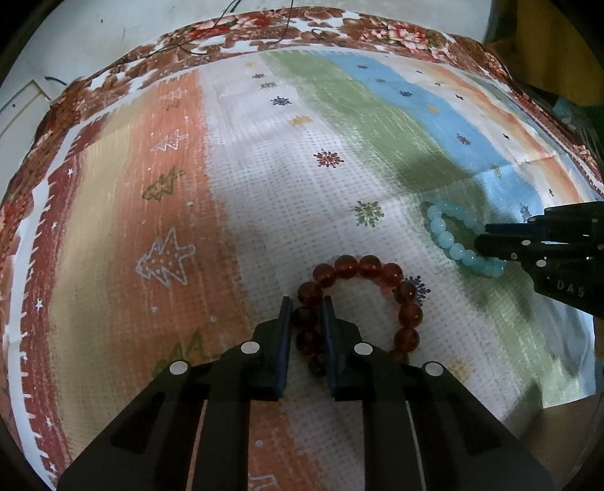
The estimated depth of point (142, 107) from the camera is 0.235 metres.
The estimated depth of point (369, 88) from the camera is 0.256 metres.
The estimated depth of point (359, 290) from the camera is 0.120 metres.
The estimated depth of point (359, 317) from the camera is 0.113 metres.
